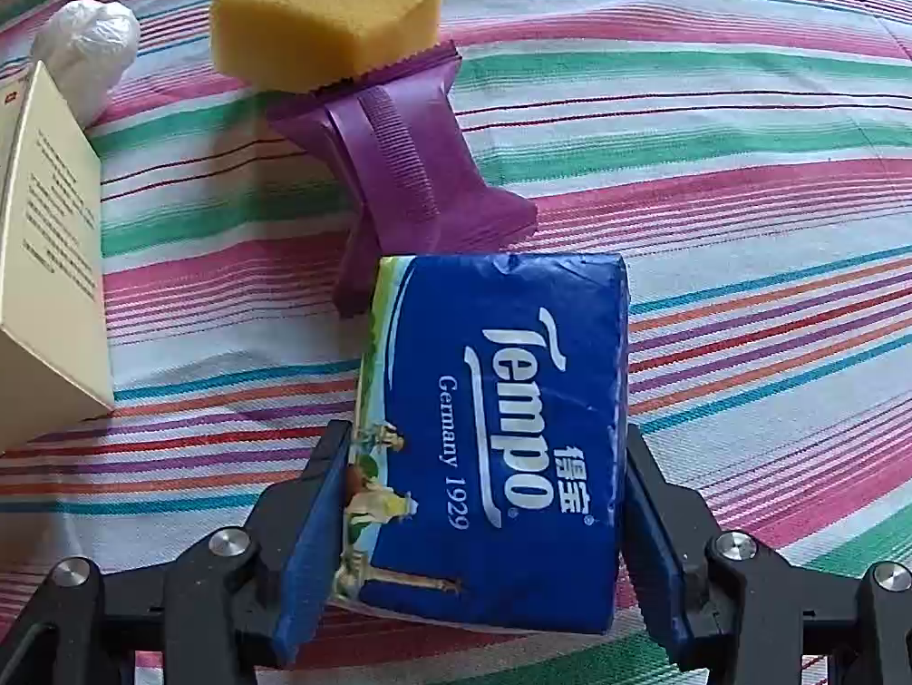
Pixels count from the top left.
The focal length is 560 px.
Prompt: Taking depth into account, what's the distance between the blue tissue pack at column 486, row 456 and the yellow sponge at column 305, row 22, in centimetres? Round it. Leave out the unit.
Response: 12

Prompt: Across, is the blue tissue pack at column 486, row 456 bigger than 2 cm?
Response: Yep

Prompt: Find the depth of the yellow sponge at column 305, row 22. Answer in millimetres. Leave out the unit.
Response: 132

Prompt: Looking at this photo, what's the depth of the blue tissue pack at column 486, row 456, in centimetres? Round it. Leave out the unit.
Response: 9

